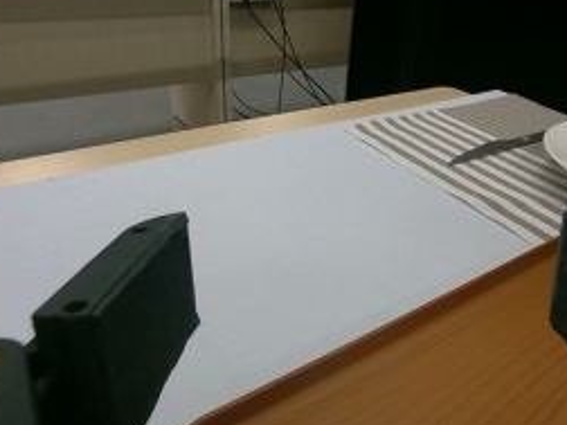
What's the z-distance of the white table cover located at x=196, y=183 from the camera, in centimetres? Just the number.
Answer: 43.7
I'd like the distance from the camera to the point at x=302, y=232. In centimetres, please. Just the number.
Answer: 37.7
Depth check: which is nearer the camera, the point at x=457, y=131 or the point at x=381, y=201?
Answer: point at x=381, y=201
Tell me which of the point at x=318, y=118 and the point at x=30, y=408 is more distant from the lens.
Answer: point at x=318, y=118
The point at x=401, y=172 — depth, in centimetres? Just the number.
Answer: 47.1
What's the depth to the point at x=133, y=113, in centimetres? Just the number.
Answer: 237.6
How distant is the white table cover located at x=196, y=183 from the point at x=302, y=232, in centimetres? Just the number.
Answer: 11.6
